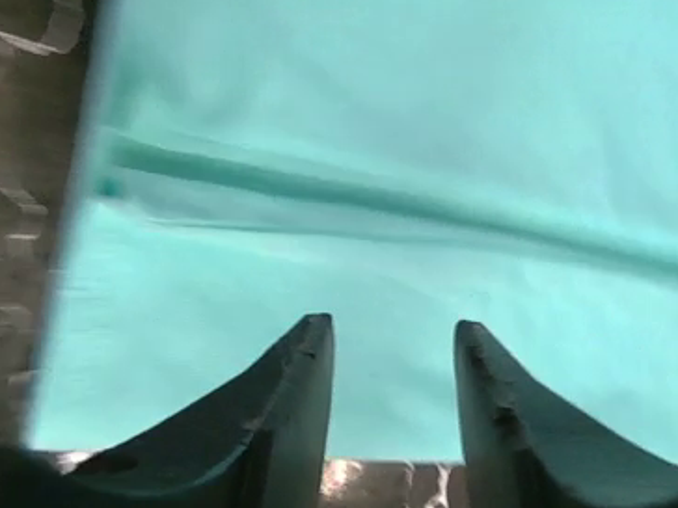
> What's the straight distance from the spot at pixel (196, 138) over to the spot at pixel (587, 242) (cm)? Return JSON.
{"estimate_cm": 17.1}
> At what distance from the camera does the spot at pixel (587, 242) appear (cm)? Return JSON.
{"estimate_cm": 30.7}
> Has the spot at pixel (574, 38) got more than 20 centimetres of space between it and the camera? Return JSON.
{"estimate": true}
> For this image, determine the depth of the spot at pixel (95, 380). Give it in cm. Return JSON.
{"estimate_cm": 25.5}
